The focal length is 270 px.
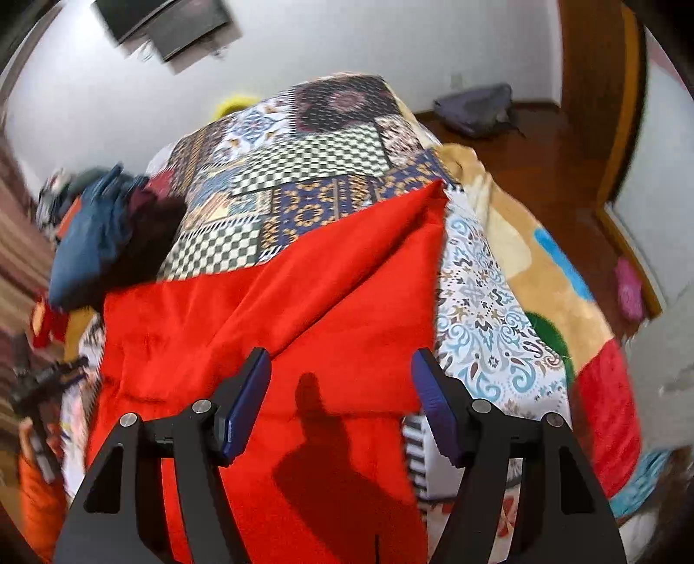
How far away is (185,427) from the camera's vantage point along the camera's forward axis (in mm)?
61

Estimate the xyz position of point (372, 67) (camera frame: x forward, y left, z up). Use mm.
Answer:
(1052, -178, 1170)

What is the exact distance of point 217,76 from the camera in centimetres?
95.0

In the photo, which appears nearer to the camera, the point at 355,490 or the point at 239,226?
the point at 355,490

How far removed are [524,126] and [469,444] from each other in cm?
182.0

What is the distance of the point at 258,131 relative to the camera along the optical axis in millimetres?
556

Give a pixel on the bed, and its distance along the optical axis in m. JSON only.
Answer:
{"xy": [330, 143], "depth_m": 0.479}

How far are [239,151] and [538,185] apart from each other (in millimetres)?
1176

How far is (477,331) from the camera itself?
15.2cm

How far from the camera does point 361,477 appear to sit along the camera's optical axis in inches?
4.64

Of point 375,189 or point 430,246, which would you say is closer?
point 430,246

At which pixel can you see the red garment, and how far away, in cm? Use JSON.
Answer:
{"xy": [269, 313], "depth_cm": 19.2}

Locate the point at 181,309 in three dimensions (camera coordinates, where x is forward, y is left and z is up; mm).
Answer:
(286, 191, -25)

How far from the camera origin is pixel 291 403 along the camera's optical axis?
0.150m

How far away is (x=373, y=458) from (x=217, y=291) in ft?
0.758

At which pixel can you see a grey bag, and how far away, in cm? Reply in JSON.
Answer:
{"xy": [477, 109], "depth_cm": 98.2}

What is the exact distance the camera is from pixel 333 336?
0.165 m

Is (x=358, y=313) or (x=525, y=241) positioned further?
(x=525, y=241)

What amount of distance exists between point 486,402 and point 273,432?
12.7 centimetres

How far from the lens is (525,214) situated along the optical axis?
0.251m
